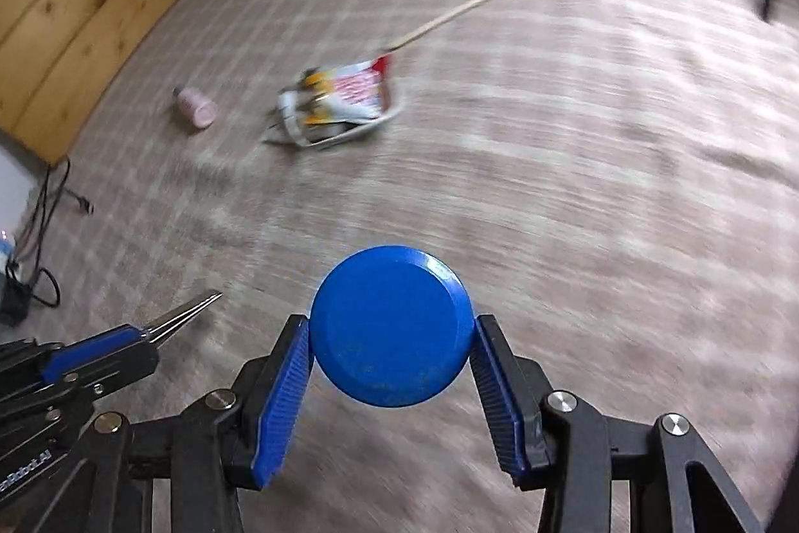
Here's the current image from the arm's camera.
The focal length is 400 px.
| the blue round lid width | 47 mm |
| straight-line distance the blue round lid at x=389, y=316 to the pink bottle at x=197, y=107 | 264 mm |
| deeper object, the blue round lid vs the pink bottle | The pink bottle |
